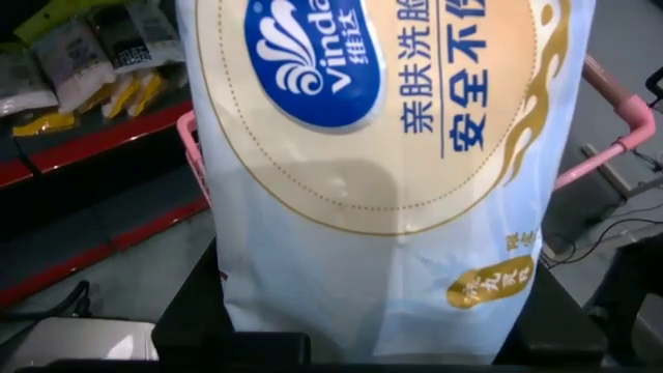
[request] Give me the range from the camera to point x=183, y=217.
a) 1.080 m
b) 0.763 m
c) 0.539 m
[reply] a)
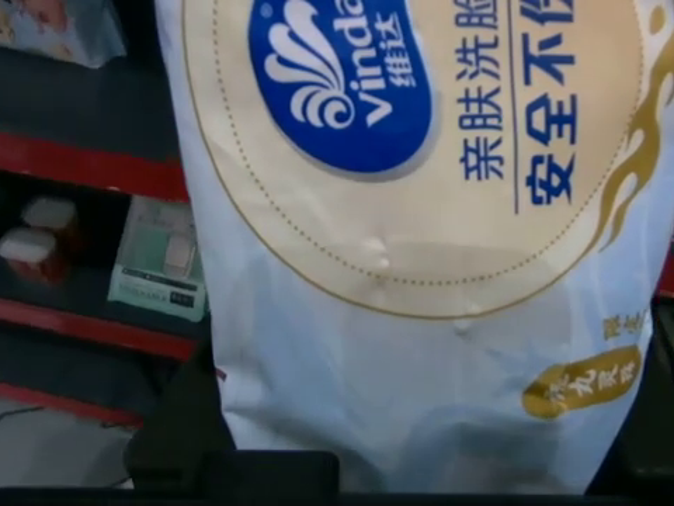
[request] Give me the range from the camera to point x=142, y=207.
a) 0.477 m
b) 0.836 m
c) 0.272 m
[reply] b)
